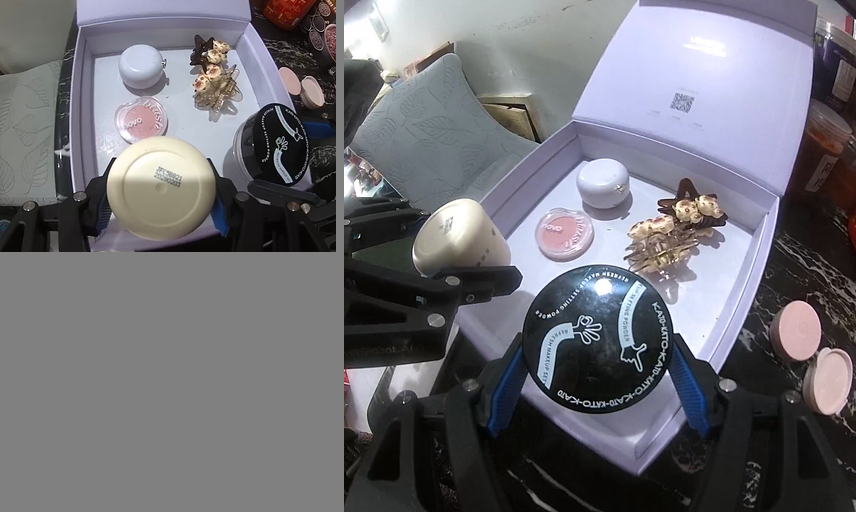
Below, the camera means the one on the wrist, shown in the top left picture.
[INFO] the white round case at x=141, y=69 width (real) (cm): 4.8
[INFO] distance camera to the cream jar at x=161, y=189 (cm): 7.6
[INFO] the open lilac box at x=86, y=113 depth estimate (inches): 6.6
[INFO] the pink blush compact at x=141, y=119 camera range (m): 0.189
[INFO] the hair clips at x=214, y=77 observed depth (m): 0.178
